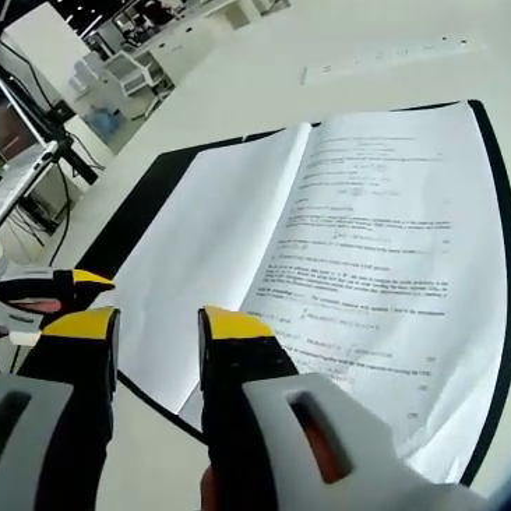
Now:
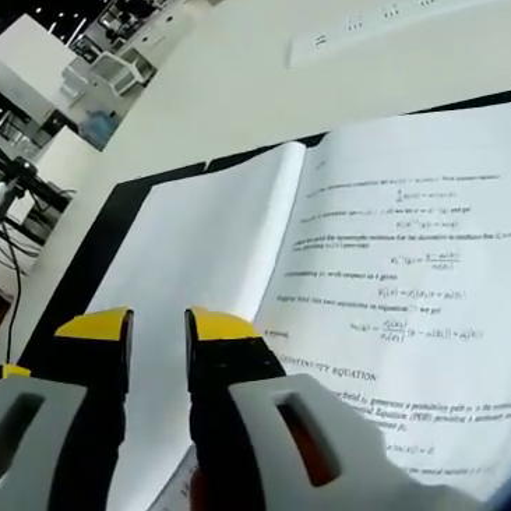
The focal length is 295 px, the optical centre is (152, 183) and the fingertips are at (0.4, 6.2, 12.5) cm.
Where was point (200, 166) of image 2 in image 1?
[238, 140]
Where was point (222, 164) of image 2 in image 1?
[254, 138]
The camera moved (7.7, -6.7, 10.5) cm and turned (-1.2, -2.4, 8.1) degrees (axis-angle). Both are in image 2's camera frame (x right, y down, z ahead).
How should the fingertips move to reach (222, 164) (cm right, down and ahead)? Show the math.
Same point in image 1: (254, 138)
Lens distortion: too large to triangulate
Depth by eye ≈ 24.4 cm
Right of the camera = (x − centre x) × depth ÷ focal length = (222 − 152) × 24.4 ÷ 295 = 5.8 cm
Down from the camera = (y − centre y) × depth ÷ focal length = (164 − 183) × 24.4 ÷ 295 = -1.6 cm
From the fingertips = (right, down, depth) − fingertips = (5.8, -1.6, 24.4) − (0.4, 6.2, 12.5) = (5.4, -7.8, 11.9) cm
If I closed now, would that point be between the fingertips? no
